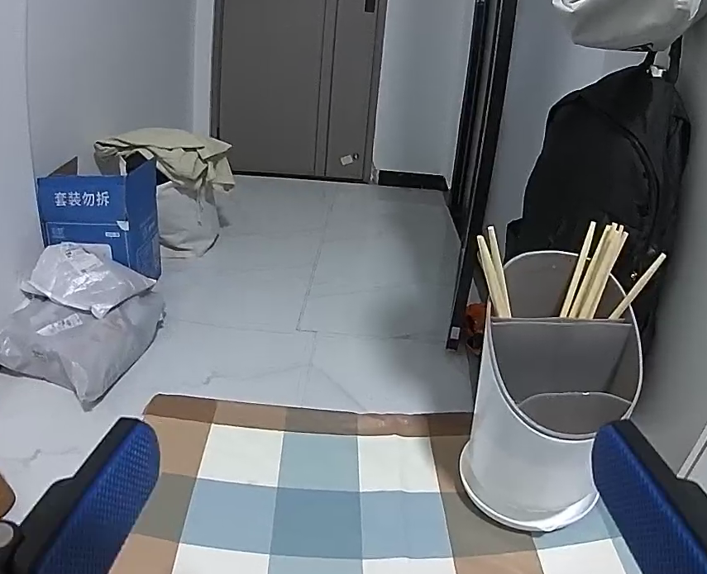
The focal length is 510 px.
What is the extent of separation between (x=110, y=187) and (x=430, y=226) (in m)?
1.292

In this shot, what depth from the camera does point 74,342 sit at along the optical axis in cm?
97.0

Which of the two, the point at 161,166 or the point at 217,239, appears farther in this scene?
the point at 217,239

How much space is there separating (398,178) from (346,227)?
0.707m

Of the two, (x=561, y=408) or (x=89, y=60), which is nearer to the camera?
(x=561, y=408)

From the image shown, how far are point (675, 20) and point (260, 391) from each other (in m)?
1.005

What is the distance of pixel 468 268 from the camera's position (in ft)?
3.820

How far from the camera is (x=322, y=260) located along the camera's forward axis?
1698 millimetres

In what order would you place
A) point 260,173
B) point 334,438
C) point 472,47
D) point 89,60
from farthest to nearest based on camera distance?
point 260,173 → point 472,47 → point 89,60 → point 334,438

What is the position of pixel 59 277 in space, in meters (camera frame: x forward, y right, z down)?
(1.101, -0.719, -0.022)

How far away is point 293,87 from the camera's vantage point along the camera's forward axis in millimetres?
2370

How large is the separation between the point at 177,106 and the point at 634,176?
7.002 ft

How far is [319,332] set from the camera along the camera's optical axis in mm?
1316

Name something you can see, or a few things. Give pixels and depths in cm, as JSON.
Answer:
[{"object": "checked cloth", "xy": [341, 556], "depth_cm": 30.9}, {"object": "black backpack", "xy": [610, 192], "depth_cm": 49.2}, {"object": "blue box", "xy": [97, 217], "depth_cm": 119.5}]

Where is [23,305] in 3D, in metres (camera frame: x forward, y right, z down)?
(1.105, -0.843, 0.047)

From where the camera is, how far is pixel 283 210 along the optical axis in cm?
210.7

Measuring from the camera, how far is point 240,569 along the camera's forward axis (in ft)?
0.950

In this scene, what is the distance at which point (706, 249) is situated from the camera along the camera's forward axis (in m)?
0.473
